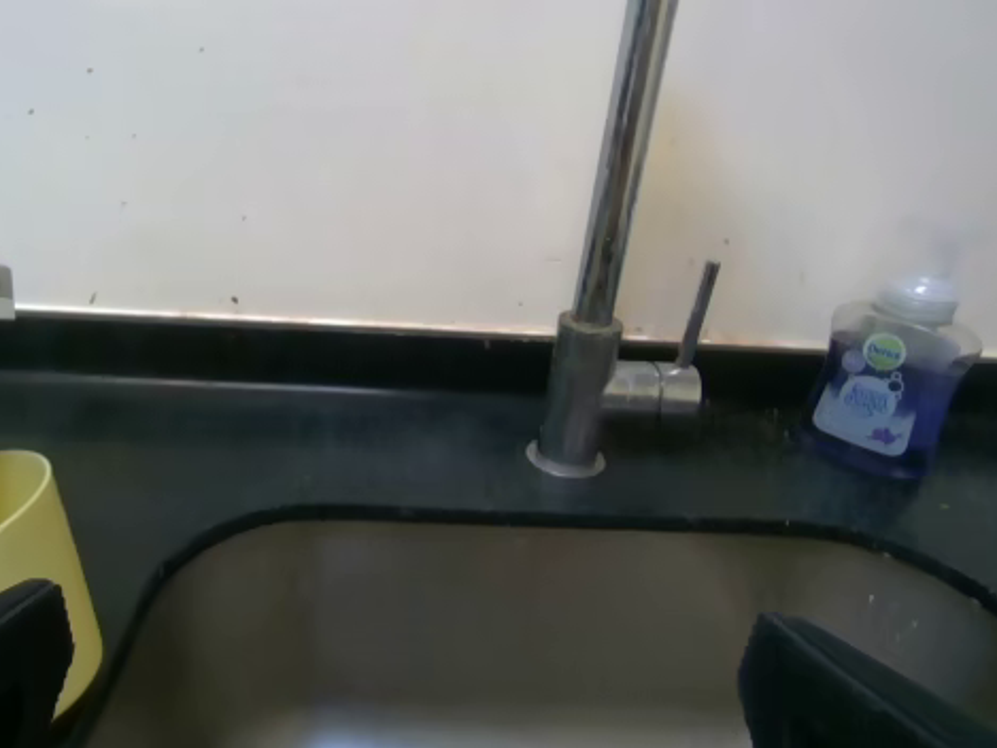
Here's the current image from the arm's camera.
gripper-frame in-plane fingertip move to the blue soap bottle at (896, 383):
Right: 298 mm, down: 123 mm.
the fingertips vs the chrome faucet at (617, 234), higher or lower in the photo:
Lower.
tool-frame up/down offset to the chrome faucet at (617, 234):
Down: 27 mm.
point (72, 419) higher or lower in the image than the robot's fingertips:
Higher.
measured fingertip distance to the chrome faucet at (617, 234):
319 mm.
